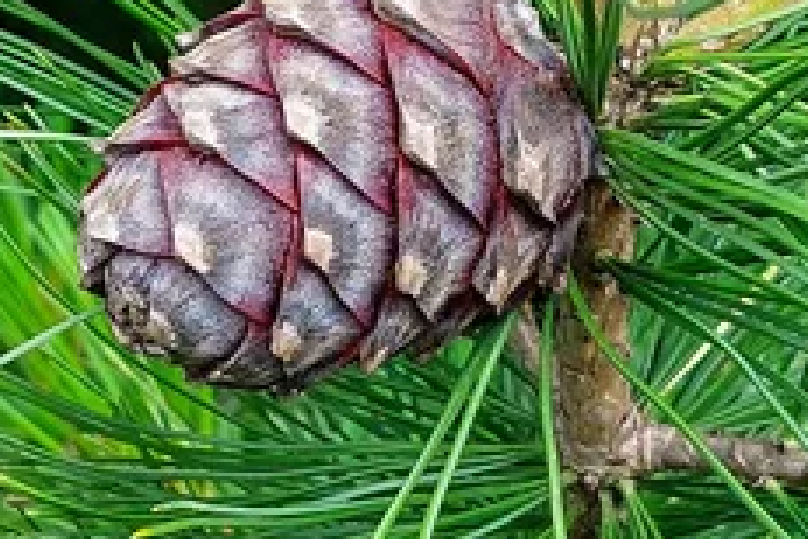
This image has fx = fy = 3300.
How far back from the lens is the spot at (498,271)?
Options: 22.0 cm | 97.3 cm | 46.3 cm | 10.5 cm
46.3 cm
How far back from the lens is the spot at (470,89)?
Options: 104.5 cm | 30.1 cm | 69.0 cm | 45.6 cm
45.6 cm
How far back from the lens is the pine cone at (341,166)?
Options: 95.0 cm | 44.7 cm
44.7 cm
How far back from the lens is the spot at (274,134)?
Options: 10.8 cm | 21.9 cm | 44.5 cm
44.5 cm
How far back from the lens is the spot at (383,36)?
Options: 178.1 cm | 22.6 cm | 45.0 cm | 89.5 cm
45.0 cm
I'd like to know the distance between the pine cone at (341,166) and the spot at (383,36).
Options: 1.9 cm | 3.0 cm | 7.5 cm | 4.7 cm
1.9 cm
